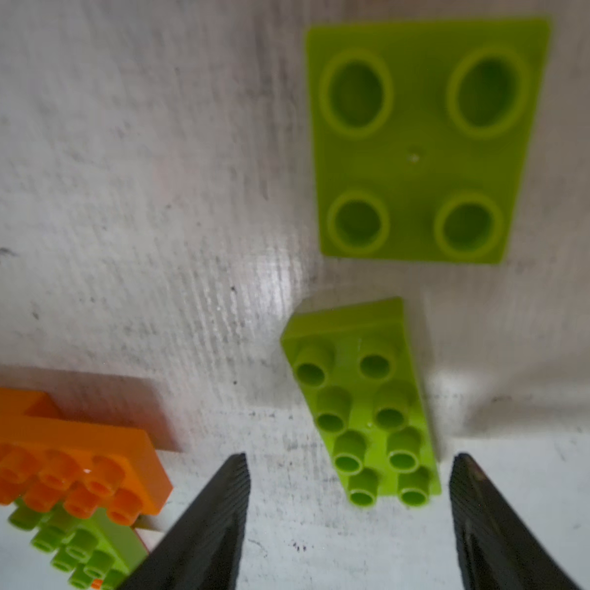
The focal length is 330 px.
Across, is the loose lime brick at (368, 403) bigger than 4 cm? no
